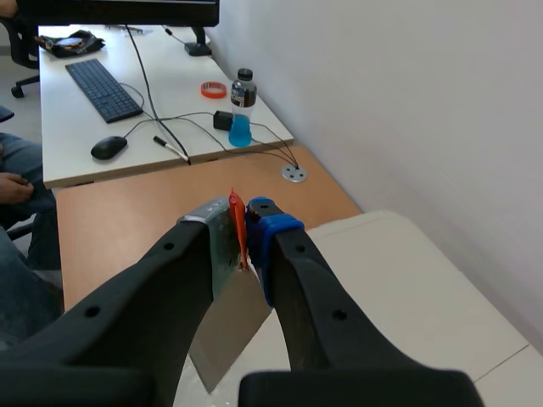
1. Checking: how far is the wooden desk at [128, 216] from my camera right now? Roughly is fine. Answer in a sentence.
The estimated depth of the wooden desk at [128, 216] from the camera is 0.75 m.
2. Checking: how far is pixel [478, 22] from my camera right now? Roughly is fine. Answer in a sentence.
The estimated depth of pixel [478, 22] from the camera is 0.52 m.
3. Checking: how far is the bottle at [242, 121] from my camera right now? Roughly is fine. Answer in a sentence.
The estimated depth of the bottle at [242, 121] from the camera is 0.95 m.
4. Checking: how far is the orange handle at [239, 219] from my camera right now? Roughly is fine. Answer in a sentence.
The estimated depth of the orange handle at [239, 219] from the camera is 0.12 m.
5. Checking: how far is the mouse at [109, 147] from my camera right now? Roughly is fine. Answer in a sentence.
The estimated depth of the mouse at [109, 147] from the camera is 0.86 m.
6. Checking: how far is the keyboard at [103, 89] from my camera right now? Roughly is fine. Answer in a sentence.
The estimated depth of the keyboard at [103, 89] from the camera is 1.06 m.
